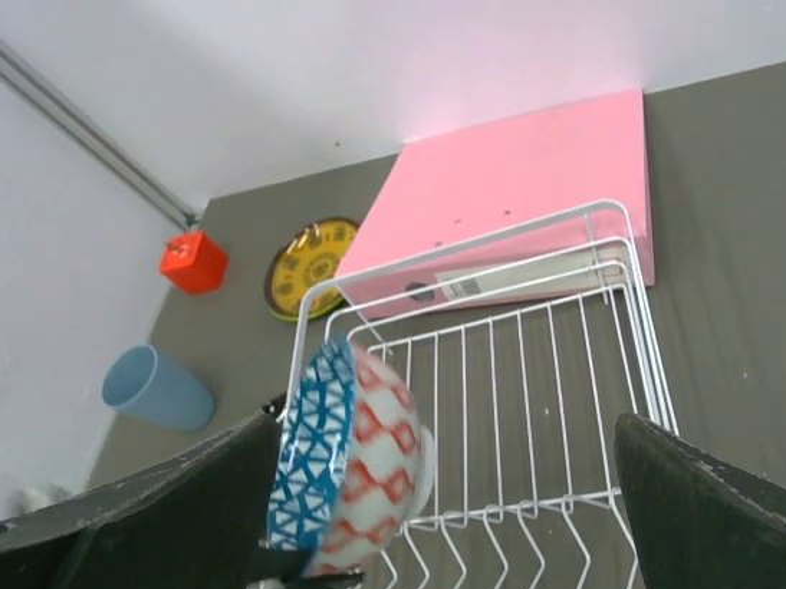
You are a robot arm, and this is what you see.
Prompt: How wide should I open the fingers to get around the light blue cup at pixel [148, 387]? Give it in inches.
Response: About 2.8 inches.

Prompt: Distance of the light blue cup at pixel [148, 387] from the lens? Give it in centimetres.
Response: About 58.9 centimetres.

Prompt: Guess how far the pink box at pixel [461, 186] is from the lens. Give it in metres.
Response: About 0.633 metres.

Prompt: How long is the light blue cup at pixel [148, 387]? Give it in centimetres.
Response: About 12.0 centimetres.

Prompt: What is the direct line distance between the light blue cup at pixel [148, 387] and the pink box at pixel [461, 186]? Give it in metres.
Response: About 0.401 metres.

